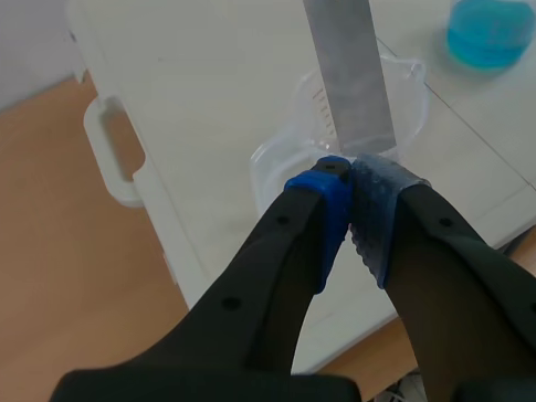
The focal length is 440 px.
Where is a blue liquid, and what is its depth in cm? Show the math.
Position in the image: (491, 31)
Endpoints: (449, 27), (532, 39)
Size in pixels = √((532 − 449)² + (39 − 27)²) = 84 px
Real size ≈ 7.1 cm
Distance from the camera = focal length × real size / size in pixels = 440 × 7.1 / 84 = 37.2 cm
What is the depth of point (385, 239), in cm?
10.5
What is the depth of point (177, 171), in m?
0.381
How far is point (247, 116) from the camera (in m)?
0.408
